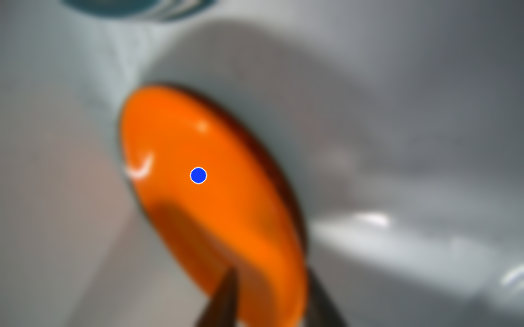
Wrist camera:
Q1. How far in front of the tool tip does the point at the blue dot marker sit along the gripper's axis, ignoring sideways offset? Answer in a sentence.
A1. Along the gripper's pointing direction, the point at the blue dot marker lies ahead of the fingertips by 1.7 inches.

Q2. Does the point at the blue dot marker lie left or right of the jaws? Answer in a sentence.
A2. The point at the blue dot marker lies to the gripper's left.

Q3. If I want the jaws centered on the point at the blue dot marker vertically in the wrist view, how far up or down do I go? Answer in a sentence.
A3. Relative to where the jaws point in the wrist view, the point at the blue dot marker is 1.3 inches up.

